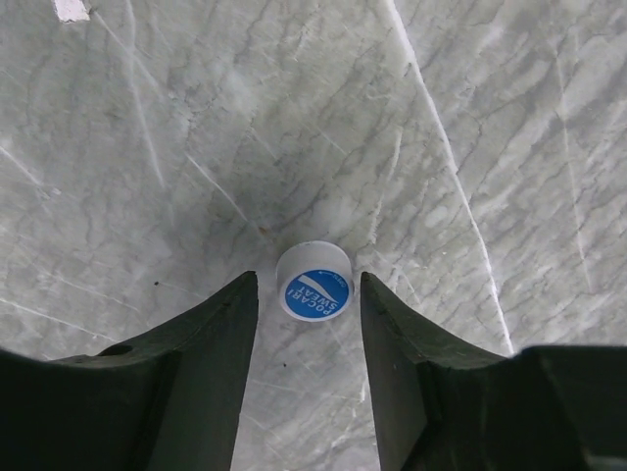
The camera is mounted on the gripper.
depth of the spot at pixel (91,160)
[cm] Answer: 12 cm
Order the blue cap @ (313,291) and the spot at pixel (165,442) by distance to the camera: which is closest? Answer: the spot at pixel (165,442)
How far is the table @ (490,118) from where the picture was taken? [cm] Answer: 13 cm
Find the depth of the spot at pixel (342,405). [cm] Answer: 21 cm
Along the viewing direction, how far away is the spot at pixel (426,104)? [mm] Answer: 125 mm
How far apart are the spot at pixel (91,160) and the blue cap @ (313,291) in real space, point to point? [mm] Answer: 87 mm
